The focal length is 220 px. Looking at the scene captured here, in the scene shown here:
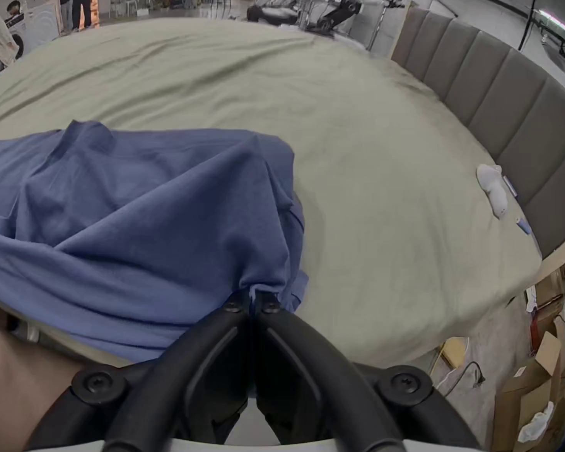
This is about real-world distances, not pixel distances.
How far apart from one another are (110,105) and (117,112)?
0.083ft

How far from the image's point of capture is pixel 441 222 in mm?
198

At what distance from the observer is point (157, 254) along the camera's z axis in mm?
107

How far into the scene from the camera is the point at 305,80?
0.30 metres

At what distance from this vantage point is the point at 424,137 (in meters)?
0.31

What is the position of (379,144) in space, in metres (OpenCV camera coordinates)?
(0.122, -0.095, 0.243)

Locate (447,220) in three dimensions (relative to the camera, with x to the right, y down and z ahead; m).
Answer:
(0.183, 0.000, 0.202)

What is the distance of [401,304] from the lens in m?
0.14

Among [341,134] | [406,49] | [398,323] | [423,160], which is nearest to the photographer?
[398,323]

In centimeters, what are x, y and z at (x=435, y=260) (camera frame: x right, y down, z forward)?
(13.7, 3.4, 16.7)

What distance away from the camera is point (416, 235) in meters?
0.18

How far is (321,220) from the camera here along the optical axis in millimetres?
157

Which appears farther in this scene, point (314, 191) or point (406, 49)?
point (406, 49)

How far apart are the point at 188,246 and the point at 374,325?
0.12 meters

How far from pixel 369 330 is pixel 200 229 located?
0.12 meters

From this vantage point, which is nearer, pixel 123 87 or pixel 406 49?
pixel 123 87

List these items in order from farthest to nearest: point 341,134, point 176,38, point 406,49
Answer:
point 406,49
point 176,38
point 341,134

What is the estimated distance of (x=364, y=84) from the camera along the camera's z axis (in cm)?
38.0

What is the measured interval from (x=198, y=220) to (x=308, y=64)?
42.4 cm

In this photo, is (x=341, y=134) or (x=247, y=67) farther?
(x=247, y=67)

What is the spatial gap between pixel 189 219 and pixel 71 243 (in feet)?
0.27

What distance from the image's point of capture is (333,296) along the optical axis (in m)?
0.13

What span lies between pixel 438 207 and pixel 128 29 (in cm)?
94.9
